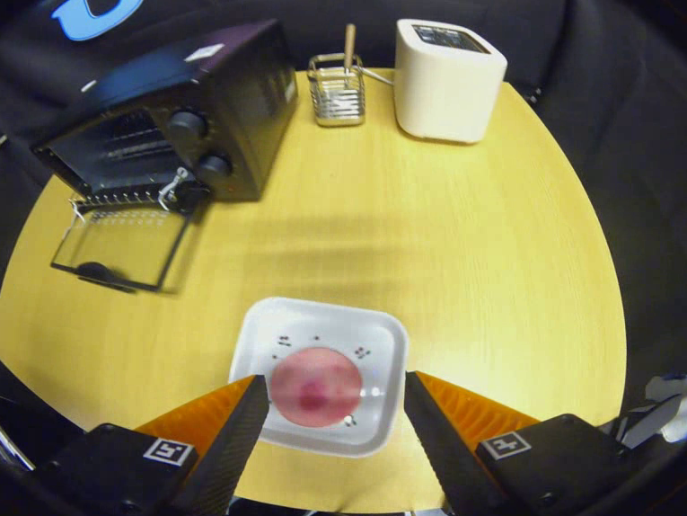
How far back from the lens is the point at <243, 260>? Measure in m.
0.312 meters.
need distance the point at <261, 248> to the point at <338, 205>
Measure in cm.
10.2 centimeters.
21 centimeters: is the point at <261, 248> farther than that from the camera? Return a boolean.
True
